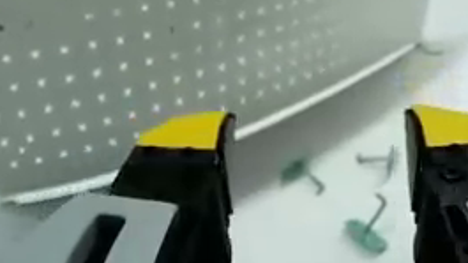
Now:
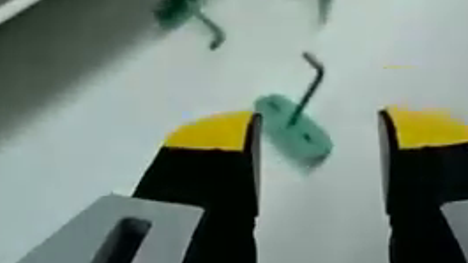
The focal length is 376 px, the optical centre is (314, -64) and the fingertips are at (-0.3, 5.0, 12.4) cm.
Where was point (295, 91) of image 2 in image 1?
[368, 215]
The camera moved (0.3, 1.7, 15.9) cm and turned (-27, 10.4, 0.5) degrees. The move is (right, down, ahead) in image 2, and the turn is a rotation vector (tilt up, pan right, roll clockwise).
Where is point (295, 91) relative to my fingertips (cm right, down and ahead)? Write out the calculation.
Match in image 1: (368, 215)
Lens distortion: too large to triangulate
Depth by eye: about 19.6 cm
Right of the camera: about -1.1 cm
Down from the camera: about 8.6 cm
Offset = (right, down, depth) - fingertips = (-1.1, 8.6, 19.6) - (-0.3, 5.0, 12.4) = (-0.8, 3.6, 7.2) cm
Between the fingers? no
